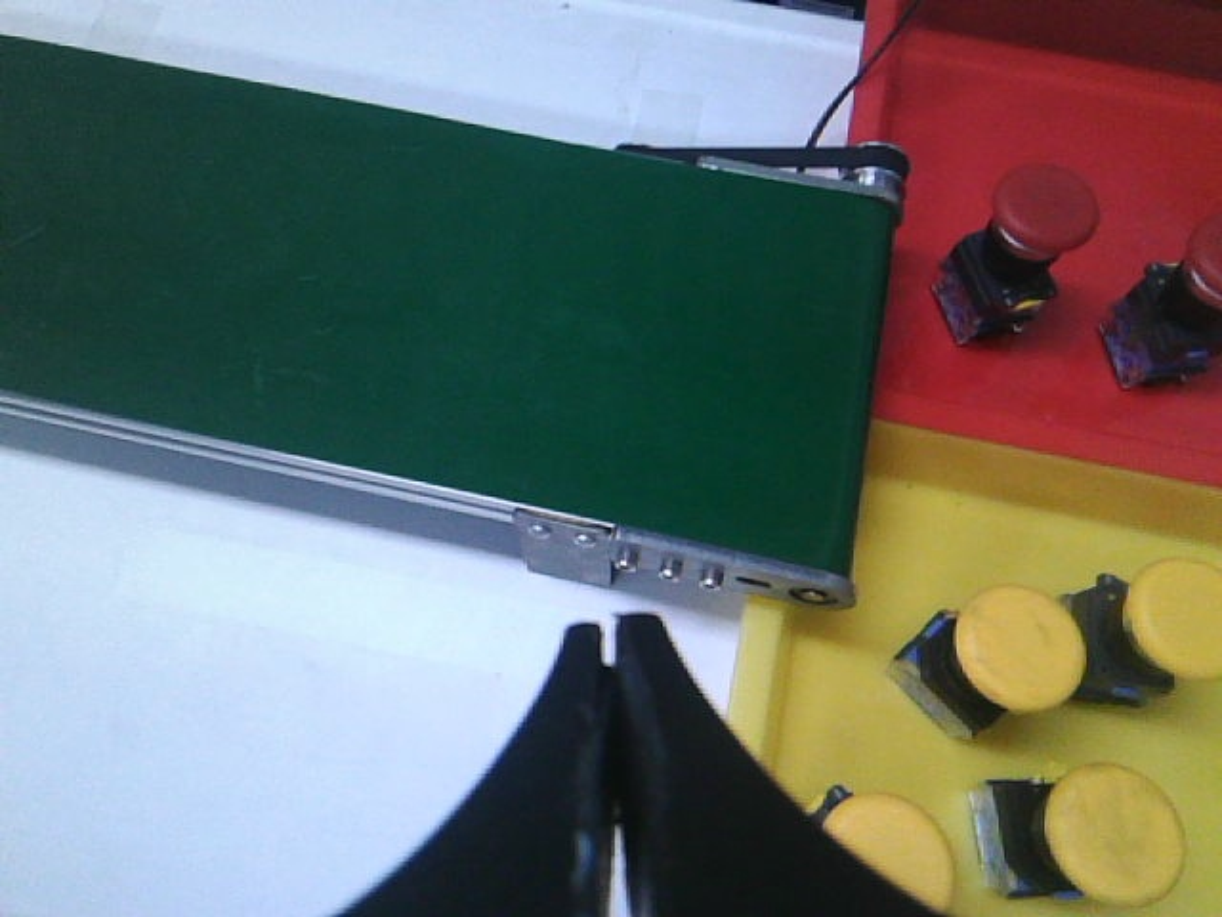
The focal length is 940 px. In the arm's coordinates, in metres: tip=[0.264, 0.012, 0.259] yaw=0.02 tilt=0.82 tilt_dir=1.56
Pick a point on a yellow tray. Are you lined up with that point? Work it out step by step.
Yellow tray: pixel (900, 572)
Where the gripper would land if lowered straight down: (608, 836)
Error right in the image: about 0.115 m
Error up in the image: about 0.092 m
Image right, in the arm's axes = (cos(yaw), sin(yaw)) = (cos(0.02), sin(0.02)) = (1.000, 0.020)
Image up, in the arm's axes = (-sin(yaw), cos(yaw)) = (-0.020, 1.000)
Move = error right * image right + error up * image up = 0.115 * (1.000, 0.020) + 0.092 * (-0.020, 1.000) = (0.113, 0.094) m
Goal = tip + move = (0.264, 0.012) + (0.113, 0.094) = (0.377, 0.106) m
Length of the move = sqrt(0.113^2 + 0.094^2) = 0.147 m
Lined up (within 0.02 m)? 0.147 >= 0.02, so no
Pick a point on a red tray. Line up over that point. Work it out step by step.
Red tray: pixel (1116, 251)
Where the gripper would land if lowered straight down: (608, 836)
Error right in the image: about 0.232 m
Error up in the image: about 0.237 m
Image right, in the arm's axes = (cos(yaw), sin(yaw)) = (cos(0.02), sin(0.02)) = (1.000, 0.020)
Image up, in the arm's axes = (-sin(yaw), cos(yaw)) = (-0.020, 1.000)
Move = error right * image right + error up * image up = 0.232 * (1.000, 0.020) + 0.237 * (-0.020, 1.000) = (0.227, 0.242) m
Goal = tip + move = (0.264, 0.012) + (0.227, 0.242) = (0.491, 0.254) m
Length of the move = sqrt(0.227^2 + 0.242^2) = 0.332 m
Lined up before the move (within 0.02 m)? 0.332 >= 0.02, so no
